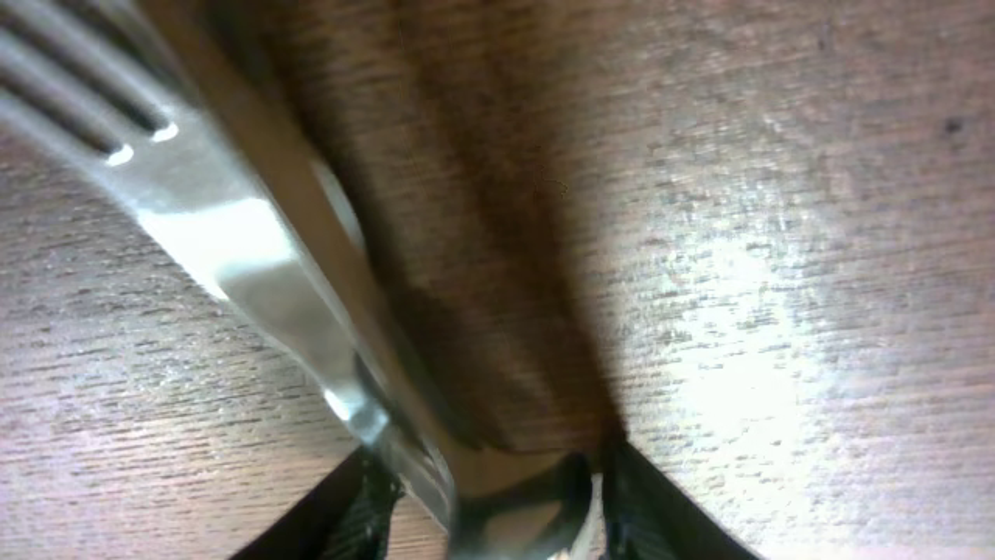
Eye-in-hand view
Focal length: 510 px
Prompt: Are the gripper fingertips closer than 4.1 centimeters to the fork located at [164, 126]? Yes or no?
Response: no

